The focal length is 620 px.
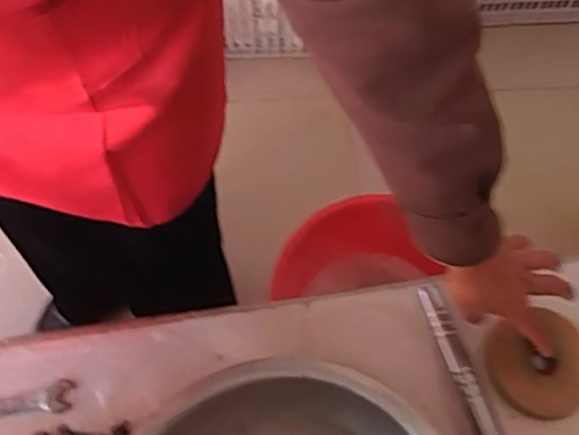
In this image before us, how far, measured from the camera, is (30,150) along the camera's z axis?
578 millimetres

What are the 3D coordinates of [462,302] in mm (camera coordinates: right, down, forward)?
(149, 68, 534)

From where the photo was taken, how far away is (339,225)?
1.15m

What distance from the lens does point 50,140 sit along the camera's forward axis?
22.37 inches

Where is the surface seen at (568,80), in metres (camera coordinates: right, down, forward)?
(0.838, -0.415, 1.743)

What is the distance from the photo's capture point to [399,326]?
2.259 ft

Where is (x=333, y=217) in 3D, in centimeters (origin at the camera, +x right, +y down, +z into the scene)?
(8.6, -1.0, 115.2)

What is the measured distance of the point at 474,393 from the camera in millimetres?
610

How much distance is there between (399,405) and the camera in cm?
56.6

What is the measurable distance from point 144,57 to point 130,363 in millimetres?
320

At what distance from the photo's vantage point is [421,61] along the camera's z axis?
30.5cm

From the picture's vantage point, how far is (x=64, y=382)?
2.124 feet

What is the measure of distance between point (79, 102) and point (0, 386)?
297mm

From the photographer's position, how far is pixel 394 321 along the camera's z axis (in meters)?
0.69

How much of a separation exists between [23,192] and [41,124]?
0.451ft
